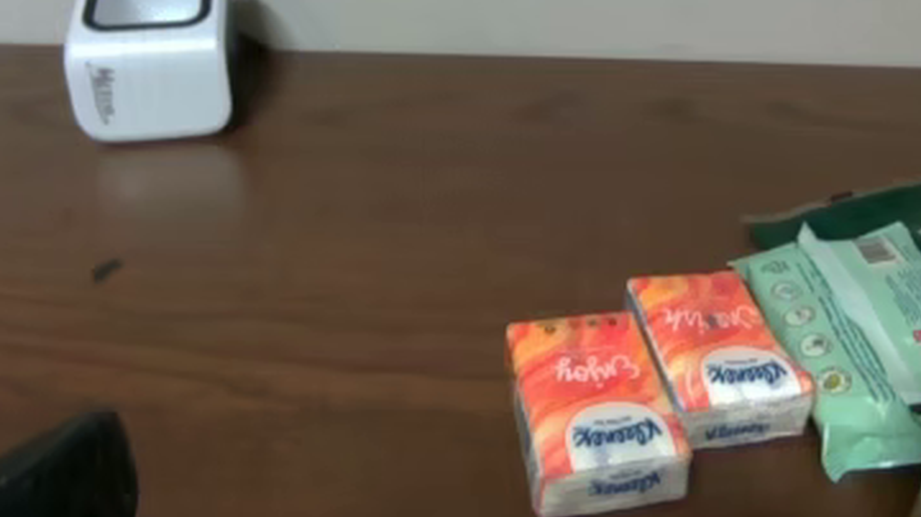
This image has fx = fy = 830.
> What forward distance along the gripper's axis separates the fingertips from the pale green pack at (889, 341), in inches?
The fingertips would draw even with the pale green pack at (889, 341) after a forward move of 7.7 inches.
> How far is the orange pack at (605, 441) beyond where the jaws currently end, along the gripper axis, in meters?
Along where the gripper points, the separation between its tips and the orange pack at (605, 441) is 0.143 meters.
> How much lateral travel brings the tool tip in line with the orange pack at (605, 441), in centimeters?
The lateral move that lines the hand up with the orange pack at (605, 441) is 2.2 centimeters right.
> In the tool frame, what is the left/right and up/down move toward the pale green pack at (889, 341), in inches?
To line the gripper up with the pale green pack at (889, 341) in its own frame, it should move 5.4 inches right and 4.9 inches down.
